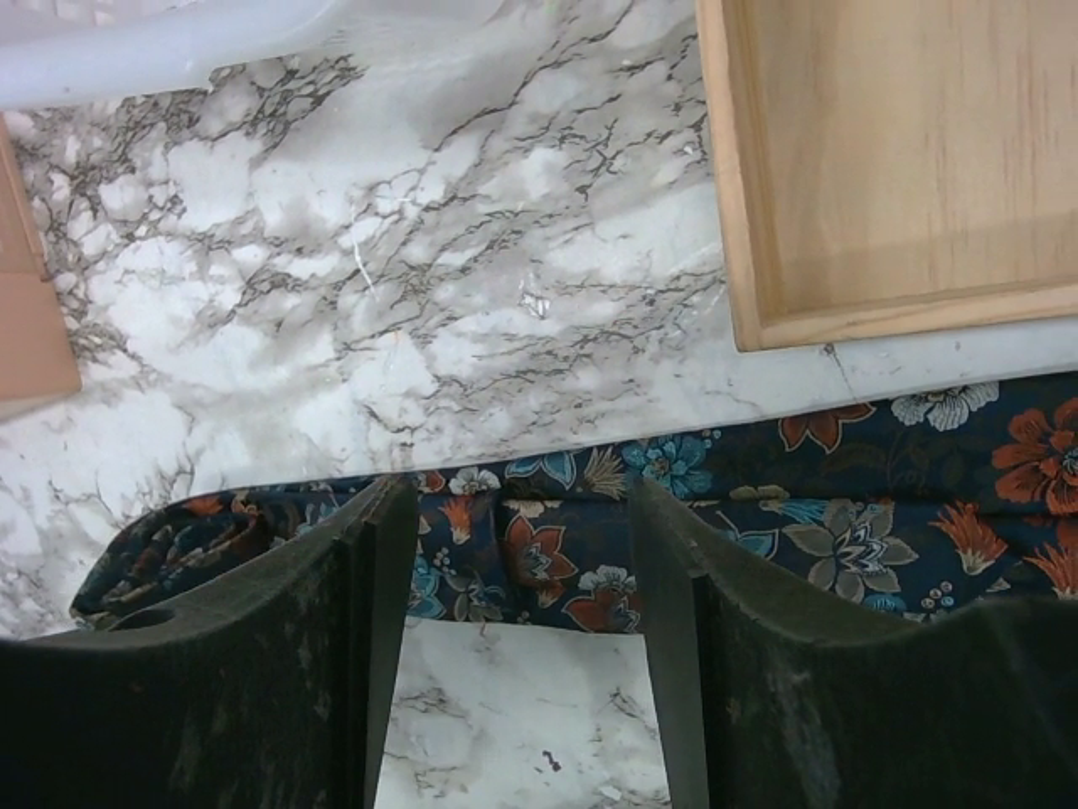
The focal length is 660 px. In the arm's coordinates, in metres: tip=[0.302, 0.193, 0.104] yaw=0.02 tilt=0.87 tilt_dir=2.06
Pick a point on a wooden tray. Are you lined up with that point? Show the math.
Wooden tray: at (896, 135)
Going straight down, the gripper lands at: (646, 438)
Error right in the image ≈ 0.072 m
Error up in the image ≈ 0.087 m
Image right, in the arm's axes = (cos(yaw), sin(yaw)) = (cos(0.02), sin(0.02)) = (1.000, 0.020)
Image up, in the arm's axes = (-sin(yaw), cos(yaw)) = (-0.020, 1.000)
Move = error right × image right + error up × image up = 0.072 × (1.000, 0.020) + 0.087 × (-0.020, 1.000) = (0.070, 0.088) m
Goal = tip + move = (0.302, 0.193) + (0.070, 0.088) = (0.372, 0.281) m
Distance to move = √(0.070² + 0.088²) = 0.112 m
Lined up (within 0.02 m)? 0.112 ≥ 0.02, so no
